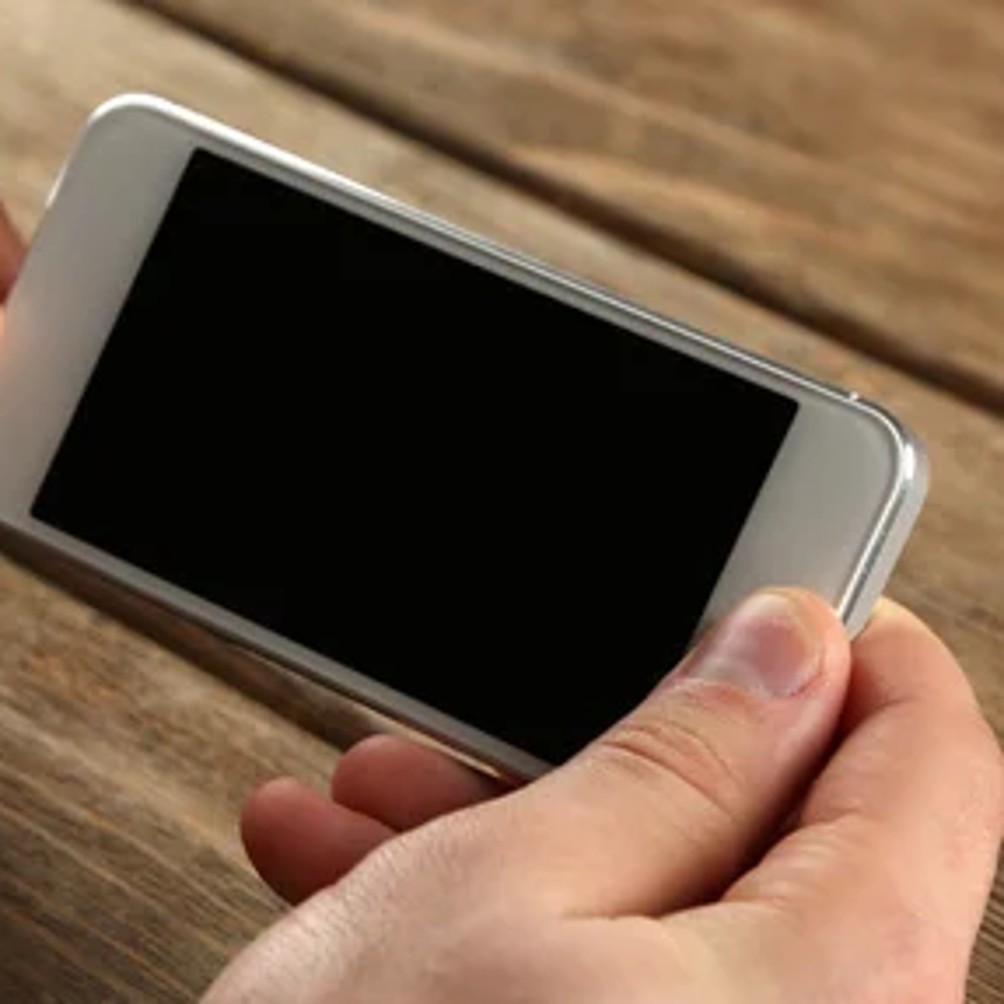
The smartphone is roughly 2.4 inches across.
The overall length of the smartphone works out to 4.7 inches.
